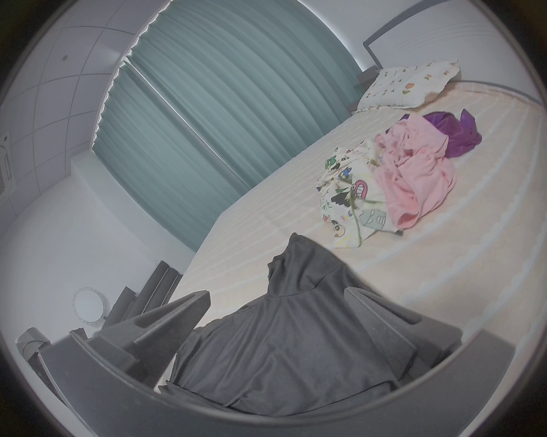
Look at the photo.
1. Using depth, how far is the spot at pixel (255,109) from the spot at pixel (152,119) in millimetres? Tell me briefly.
Just about 1214 mm.
2. Depth estimate for the spot at pixel (255,109), please. Report lengths in millimetres. Tell me briefly.
Around 1222 mm.
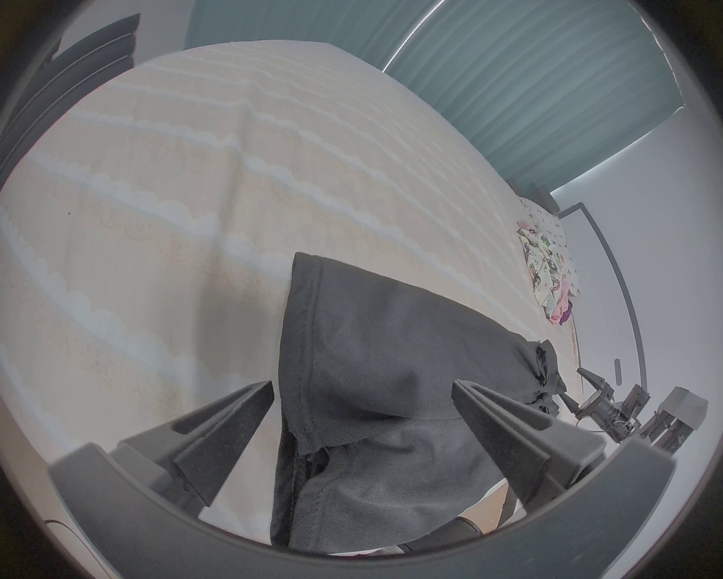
3. Using depth, how far is the spot at pixel (419,397) from the spot at pixel (196,179) in millimetres? Tell me briefly.
Just about 227 mm.
4. Depth estimate for the spot at pixel (365,232), please. Report lengths in millimetres. Tell me briefly.
Around 170 mm.
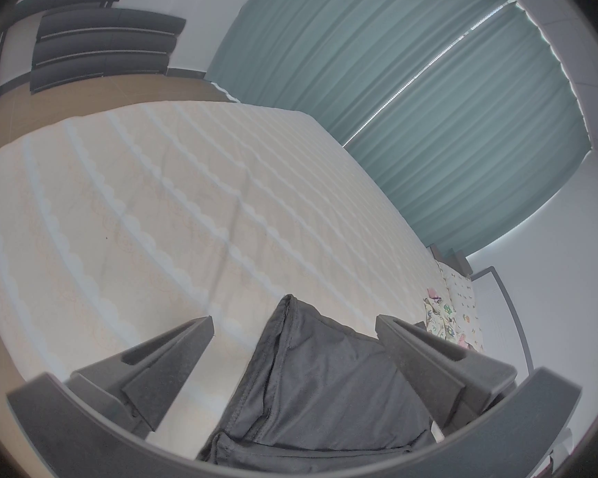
5. Using depth, how far is the spot at pixel (338,326) from the spot at pixel (350,71) in millimetres? Tell me briefly.
Just about 1747 mm.
6. Depth estimate for the spot at pixel (409,203), please. Report lengths in millimetres. Tell me briefly.
Around 1493 mm.
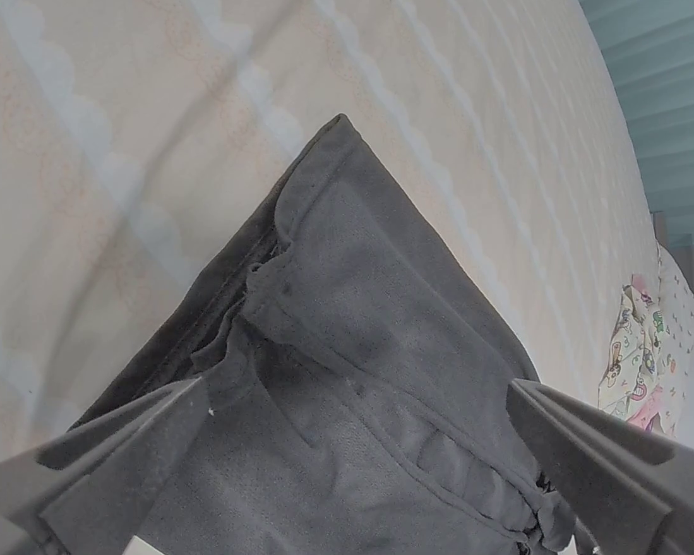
7. Using depth, how far is the spot at pixel (168,86) from the spot at pixel (481,362) in millimetres? Tell me briefly.
Just about 257 mm.
8. Depth estimate for the spot at pixel (268,309), please. Report lengths in millimetres. Tell me briefly.
Around 141 mm.
